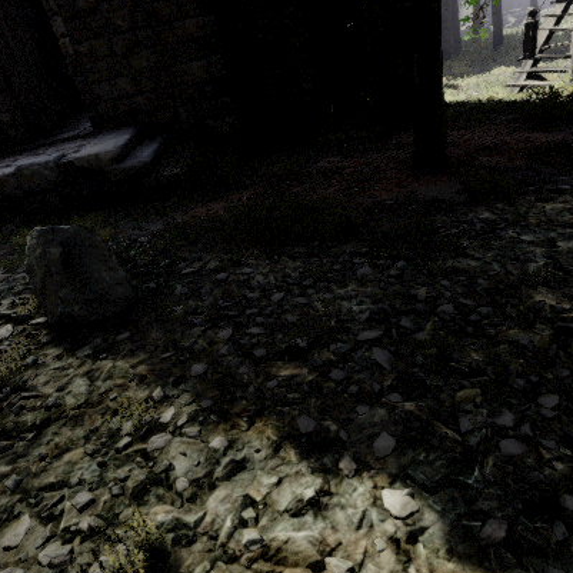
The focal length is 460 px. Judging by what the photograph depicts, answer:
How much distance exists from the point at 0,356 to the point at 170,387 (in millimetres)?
1807

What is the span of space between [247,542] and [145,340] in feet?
7.16

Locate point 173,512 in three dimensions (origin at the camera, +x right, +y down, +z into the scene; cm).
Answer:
(-58, 115, 243)

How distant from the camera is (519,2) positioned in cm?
5628

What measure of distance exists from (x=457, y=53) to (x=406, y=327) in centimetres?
2234

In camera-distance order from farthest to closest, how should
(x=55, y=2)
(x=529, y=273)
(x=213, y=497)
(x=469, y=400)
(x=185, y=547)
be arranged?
(x=55, y=2) → (x=529, y=273) → (x=469, y=400) → (x=213, y=497) → (x=185, y=547)

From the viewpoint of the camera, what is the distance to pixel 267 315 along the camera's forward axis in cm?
401

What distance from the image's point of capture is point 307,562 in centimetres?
211

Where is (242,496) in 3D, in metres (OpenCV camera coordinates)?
(-0.23, 1.08, 2.45)

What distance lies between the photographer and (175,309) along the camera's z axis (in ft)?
13.6

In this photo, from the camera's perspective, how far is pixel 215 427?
2.92m

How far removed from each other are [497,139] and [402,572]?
27.2 feet

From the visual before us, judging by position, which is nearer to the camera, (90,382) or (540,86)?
(90,382)

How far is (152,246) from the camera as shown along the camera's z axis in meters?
6.18

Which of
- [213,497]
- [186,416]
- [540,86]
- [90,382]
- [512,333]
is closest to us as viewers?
[213,497]

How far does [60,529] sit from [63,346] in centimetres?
199

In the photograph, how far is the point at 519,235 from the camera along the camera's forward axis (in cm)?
471

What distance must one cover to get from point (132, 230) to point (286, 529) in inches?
220

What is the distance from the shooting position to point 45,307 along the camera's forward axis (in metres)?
4.22

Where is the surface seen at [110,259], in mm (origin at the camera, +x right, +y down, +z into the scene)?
(-1727, -284, 4481)

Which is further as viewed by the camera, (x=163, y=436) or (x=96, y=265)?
(x=96, y=265)

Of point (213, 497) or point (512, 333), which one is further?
point (512, 333)

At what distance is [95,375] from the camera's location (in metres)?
3.63
